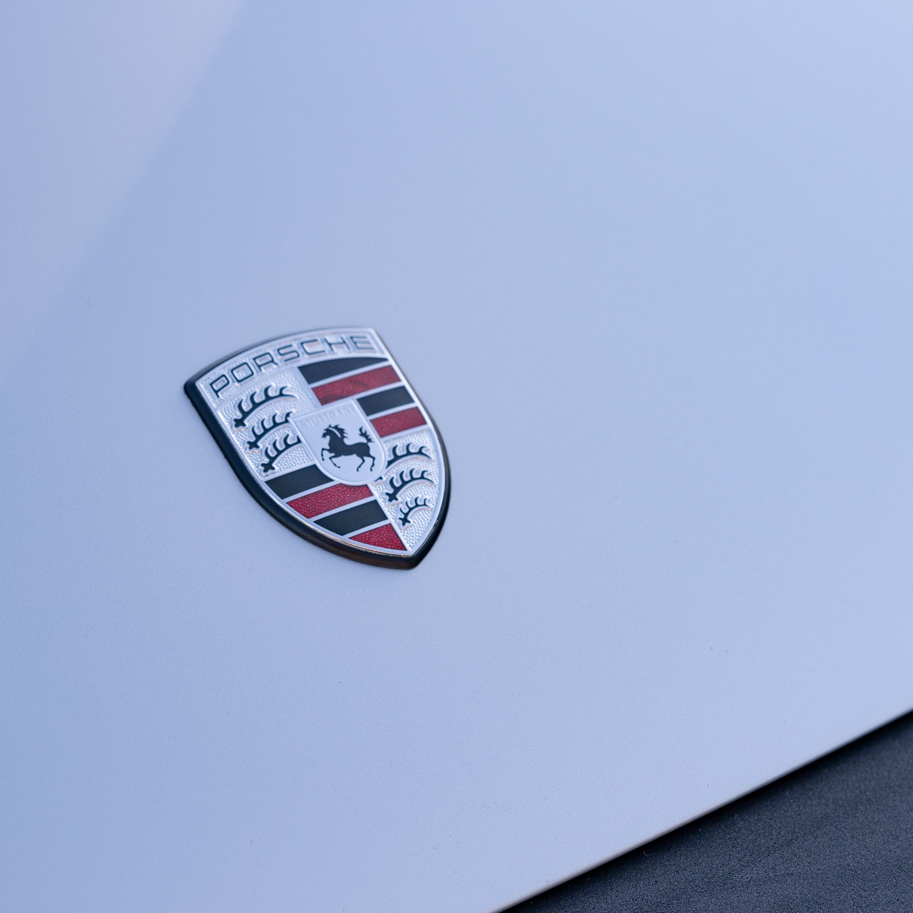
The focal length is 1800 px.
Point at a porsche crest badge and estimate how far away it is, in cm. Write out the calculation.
Location: (331, 440)
Opposite edges: (228, 356), (438, 534)
Size in the image = √((438 − 228)² + (534 − 356)²) = 275 px
Real size ≈ 5.5 cm
Depth = focal length × real size / size in the image = 1800 × 5.5 / 275 = 36.0 cm
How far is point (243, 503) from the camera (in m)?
0.349
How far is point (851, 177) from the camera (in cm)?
42.6
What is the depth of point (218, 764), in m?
0.322
